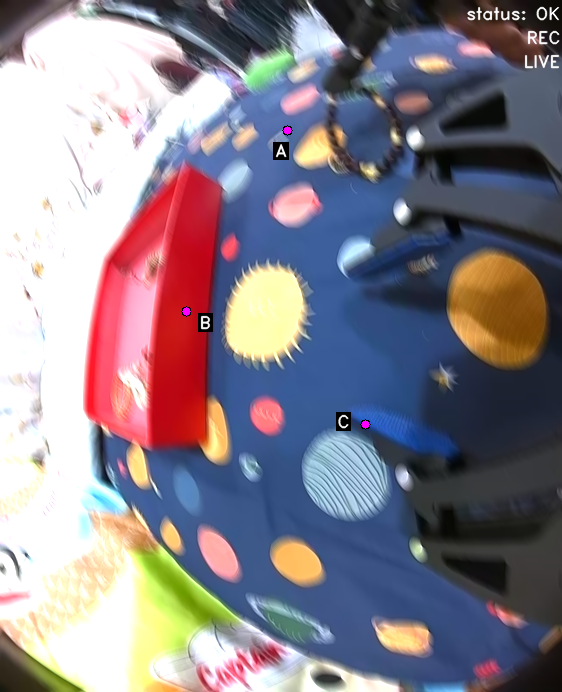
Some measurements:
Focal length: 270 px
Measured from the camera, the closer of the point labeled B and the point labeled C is the point labeled C.
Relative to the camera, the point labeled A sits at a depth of one hundred ninety-nine millimetres.
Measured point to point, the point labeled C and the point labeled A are two hundred sixty-four millimetres apart.
